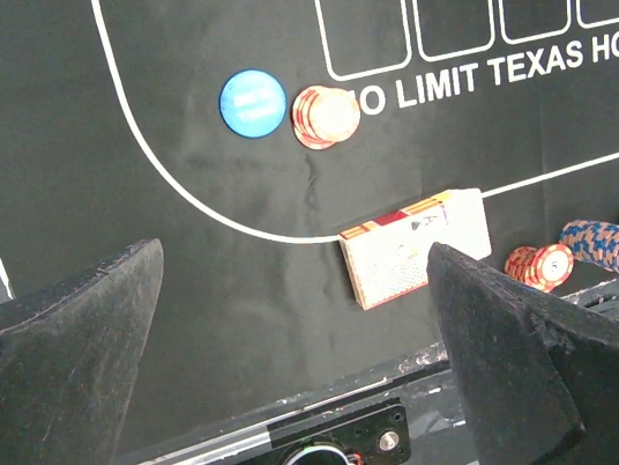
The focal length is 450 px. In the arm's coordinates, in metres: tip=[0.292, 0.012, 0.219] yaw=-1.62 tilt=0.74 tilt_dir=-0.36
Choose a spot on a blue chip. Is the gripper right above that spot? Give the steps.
Blue chip: pixel (253, 97)
Spot straight below the gripper: (224, 173)
Gap right in the picture ~ 0.021 m
Gap up in the picture ~ 0.056 m
Picture right, in the arm's axes = (cos(yaw), sin(yaw)) = (cos(-1.62), sin(-1.62)) = (-0.049, -0.999)
Picture up, in the arm's axes = (-sin(yaw), cos(yaw)) = (0.999, -0.049)
Move = gap right * picture right + gap up * picture up = 0.021 * (-0.049, -0.999) + 0.056 * (0.999, -0.049) = (0.055, -0.024) m
Target = tip + move = (0.292, 0.012) + (0.055, -0.024) = (0.347, -0.012) m
Length of the move = sqrt(0.055**2 + (-0.024)**2) = 0.060 m
Lined up (within 0.02 m)? 0.060 >= 0.02, so no
